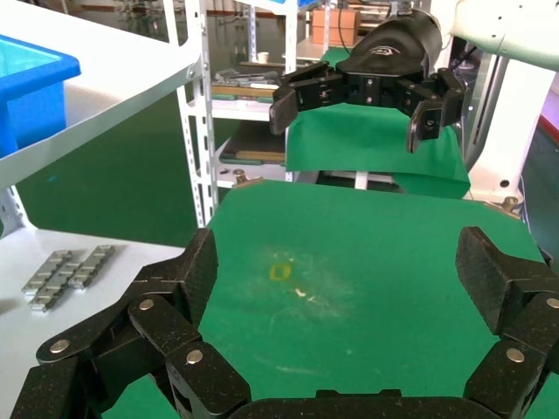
> how far is the point at column 102, row 44 from the point at column 338, row 230 in real life
No need to be exact. Spell it out.
four hundred eighty-two millimetres
> Estimate the distance that separates the point at column 298, row 389 and the point at column 527, row 184. No need to be exact. Spell it out.
two thousand six hundred ninety-three millimetres
> What's the depth to the point at column 338, row 230? No need to be exact. Spell it out.
six hundred seventy-five millimetres
> What's the depth to the point at column 102, row 44? No need to be exact. Spell it out.
six hundred nine millimetres
